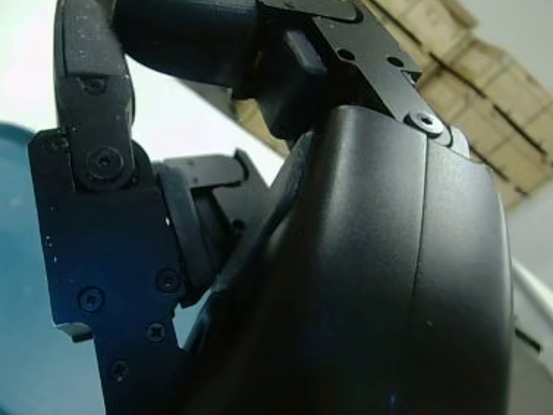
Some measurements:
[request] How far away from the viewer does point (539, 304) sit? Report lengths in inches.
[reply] around 54.7in
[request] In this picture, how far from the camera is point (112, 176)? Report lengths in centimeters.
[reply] around 7.4cm
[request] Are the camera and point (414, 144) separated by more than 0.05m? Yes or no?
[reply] yes
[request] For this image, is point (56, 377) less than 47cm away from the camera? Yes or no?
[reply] yes
